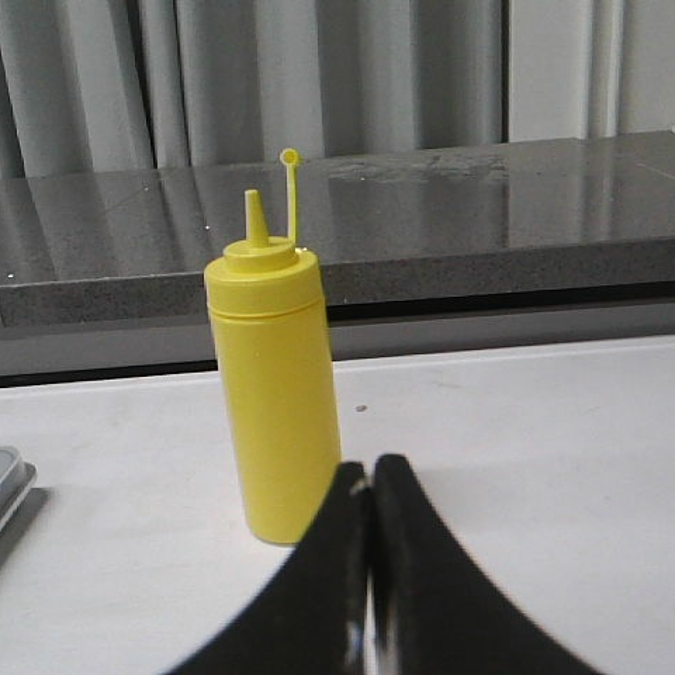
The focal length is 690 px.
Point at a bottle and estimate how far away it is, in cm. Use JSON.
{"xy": [265, 284], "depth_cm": 34.1}
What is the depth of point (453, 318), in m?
0.623
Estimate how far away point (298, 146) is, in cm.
115.4
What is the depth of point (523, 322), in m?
0.623
